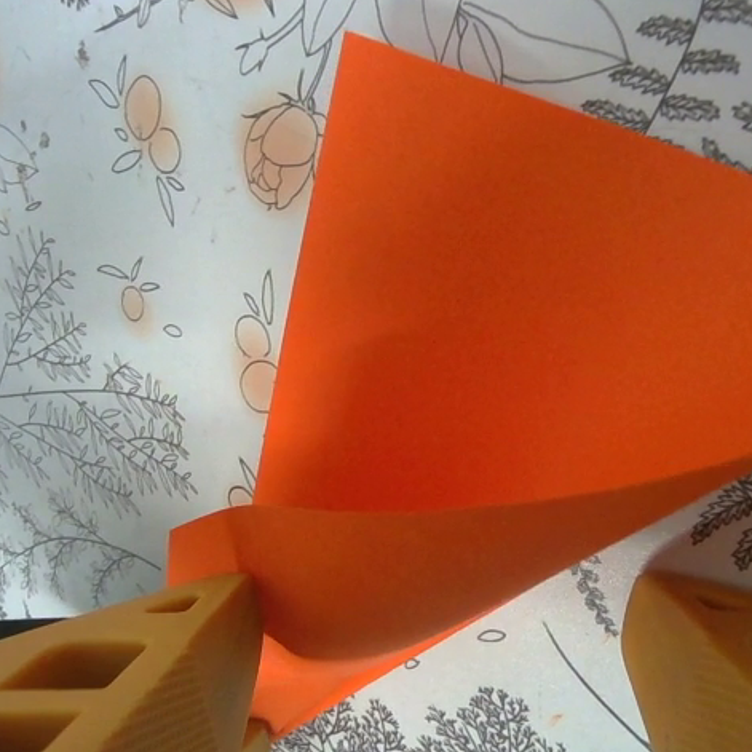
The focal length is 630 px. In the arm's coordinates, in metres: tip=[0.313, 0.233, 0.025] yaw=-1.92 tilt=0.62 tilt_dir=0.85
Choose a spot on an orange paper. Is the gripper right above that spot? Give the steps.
Orange paper: at (562, 323)
Going straight down, the gripper lands at: (449, 603)
Error right in the picture ≈ 0.012 m
Error up in the picture ≈ 0.042 m
Picture right, in the arm's axes = (cos(yaw), sin(yaw)) = (cos(-1.92), sin(-1.92)) = (-0.342, -0.940)
Picture up, in the arm's axes = (-sin(yaw), cos(yaw)) = (0.940, -0.342)
Move = error right × picture right + error up × picture up = 0.012 × (-0.342, -0.940) + 0.042 × (0.940, -0.342) = (0.035, -0.026) m
New position = tip + move = (0.313, 0.233) + (0.035, -0.026) = (0.348, 0.207) m
Distance to move = √(0.035² + (-0.026)²) = 0.044 m
Lined up (within 0.02 m)? 0.044 ≥ 0.02, so no
